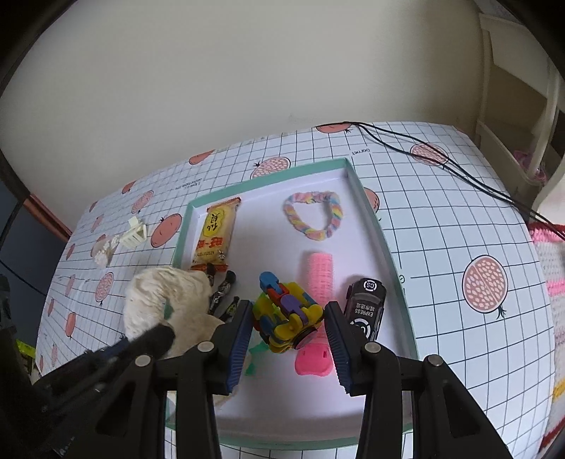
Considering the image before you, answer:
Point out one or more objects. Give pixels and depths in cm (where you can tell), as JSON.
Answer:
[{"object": "rainbow hair tie", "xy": [314, 215]}, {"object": "big table cover", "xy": [441, 254], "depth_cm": 18.5}, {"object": "white tray", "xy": [367, 208], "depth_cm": 21.4}, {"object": "pink roller", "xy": [320, 279], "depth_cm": 18.2}, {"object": "small black toy car", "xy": [366, 305], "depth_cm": 15.6}, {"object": "yellow snack bag", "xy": [214, 235], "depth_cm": 24.2}]

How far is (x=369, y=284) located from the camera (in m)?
0.17

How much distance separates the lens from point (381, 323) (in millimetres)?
169

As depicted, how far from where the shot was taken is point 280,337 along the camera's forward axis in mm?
102

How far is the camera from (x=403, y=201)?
23.1 centimetres

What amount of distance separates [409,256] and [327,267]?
9.1 cm

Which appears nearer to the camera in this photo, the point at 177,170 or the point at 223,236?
the point at 223,236

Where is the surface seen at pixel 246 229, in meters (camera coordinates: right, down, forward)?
(-0.049, -0.024, 0.267)

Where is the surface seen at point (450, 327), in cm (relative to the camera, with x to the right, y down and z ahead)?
(15.0, 7.2, 14.7)

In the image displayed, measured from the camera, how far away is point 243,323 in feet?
0.32

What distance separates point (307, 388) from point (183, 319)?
0.381 feet

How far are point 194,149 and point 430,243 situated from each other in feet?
1.70

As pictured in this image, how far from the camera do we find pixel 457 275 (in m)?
0.17

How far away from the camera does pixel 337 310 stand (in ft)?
0.35

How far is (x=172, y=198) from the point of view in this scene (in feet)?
1.22

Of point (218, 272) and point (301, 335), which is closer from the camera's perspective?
point (301, 335)

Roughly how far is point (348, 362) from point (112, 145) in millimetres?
759

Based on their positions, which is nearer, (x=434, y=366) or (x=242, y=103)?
(x=434, y=366)
